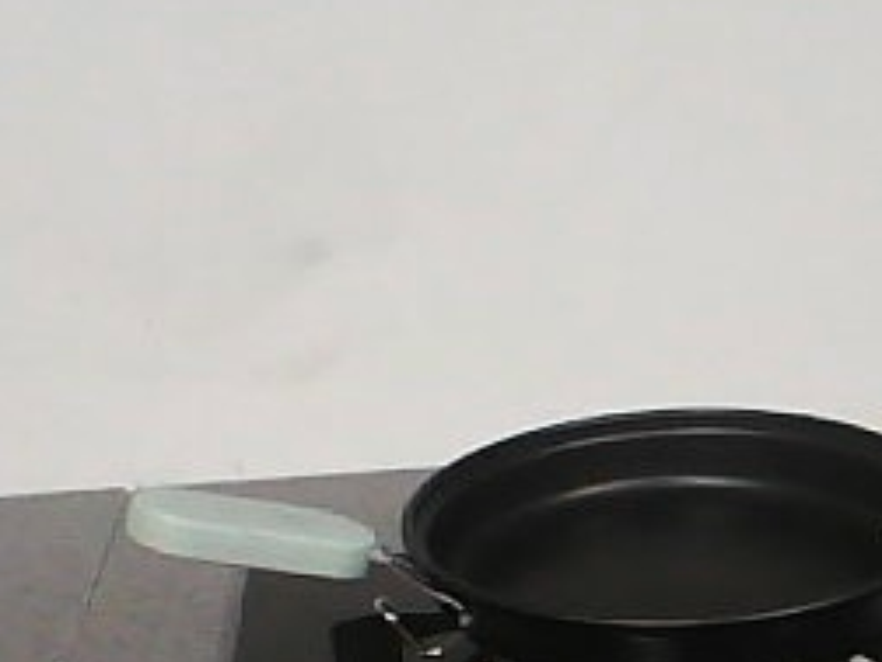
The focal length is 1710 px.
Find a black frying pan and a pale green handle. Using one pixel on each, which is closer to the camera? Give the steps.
Black frying pan: at (649, 548), depth ≈ 55.0 cm
Pale green handle: at (197, 523), depth ≈ 43.3 cm
Compare the depths: 43.3 < 55.0
Closer to the camera: pale green handle
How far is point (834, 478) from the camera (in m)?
0.55
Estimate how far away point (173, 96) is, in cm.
70.3
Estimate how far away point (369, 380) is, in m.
0.77
